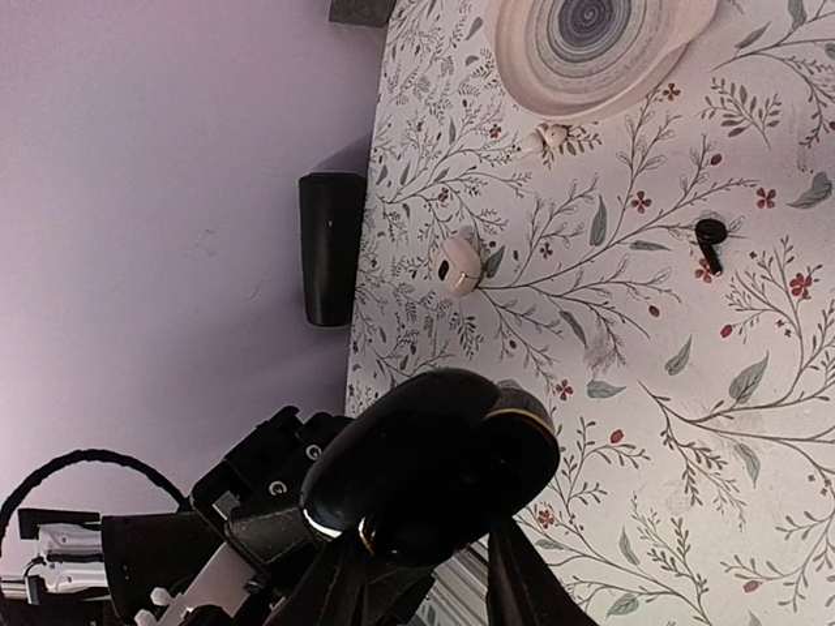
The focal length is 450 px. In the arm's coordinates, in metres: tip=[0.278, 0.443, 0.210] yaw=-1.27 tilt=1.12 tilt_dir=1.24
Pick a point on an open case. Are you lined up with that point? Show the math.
Open case: at (431, 476)
Where the gripper would land if lowered straight down: (736, 421)
Offset right in the image: about 0.006 m, ignoring height (the point only appears left of the landing spot because of the viewpoint)
Offset up in the image: about 0.017 m, ignoring height (the point only appears below the landing spot because of the viewpoint)
Image right, in the arm's axes = (cos(yaw), sin(yaw)) = (cos(-1.27), sin(-1.27)) = (0.296, -0.955)
Image up, in the arm's axes = (-sin(yaw), cos(yaw)) = (0.955, 0.296)
Move = offset right * image right + offset up * image up = 0.006 * (0.296, -0.955) + 0.017 * (0.955, 0.296) = (0.018, -0.001) m
New position = tip + move = (0.278, 0.443) + (0.018, -0.001) = (0.296, 0.442) m
Distance to move = sqrt(0.018^2 + (-0.001)^2) = 0.018 m
Lined up (within 0.02 m)? 0.018 < 0.02, so yes
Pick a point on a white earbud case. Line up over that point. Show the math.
White earbud case: at (459, 265)
Where the gripper would land if lowered straight down: (736, 421)
Offset right in the image: about -0.215 m
Offset up in the image: about 0.123 m
Image right, in the arm's axes = (cos(yaw), sin(yaw)) = (cos(-1.27), sin(-1.27)) = (0.296, -0.955)
Image up, in the arm's axes = (-sin(yaw), cos(yaw)) = (0.955, 0.296)
Move = offset right * image right + offset up * image up = -0.215 * (0.296, -0.955) + 0.123 * (0.955, 0.296) = (0.054, 0.242) m
New position = tip + move = (0.278, 0.443) + (0.054, 0.242) = (0.332, 0.685) m
Distance to move = sqrt(0.054^2 + 0.242^2) = 0.248 m
Already lined up (within 0.02 m)? 0.248 >= 0.02, so no
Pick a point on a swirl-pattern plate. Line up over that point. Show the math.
Swirl-pattern plate: at (600, 46)
Where the gripper would land if lowered straight down: (736, 421)
Offset right in the image: about -0.049 m
Offset up in the image: about 0.253 m
Image right, in the arm's axes = (cos(yaw), sin(yaw)) = (cos(-1.27), sin(-1.27)) = (0.296, -0.955)
Image up, in the arm's axes = (-sin(yaw), cos(yaw)) = (0.955, 0.296)
Move = offset right * image right + offset up * image up = -0.049 * (0.296, -0.955) + 0.253 * (0.955, 0.296) = (0.227, 0.122) m
New position = tip + move = (0.278, 0.443) + (0.227, 0.122) = (0.505, 0.565) m
Distance to move = sqrt(0.227^2 + 0.122^2) = 0.258 m
Already lined up (within 0.02 m)? 0.258 >= 0.02, so no
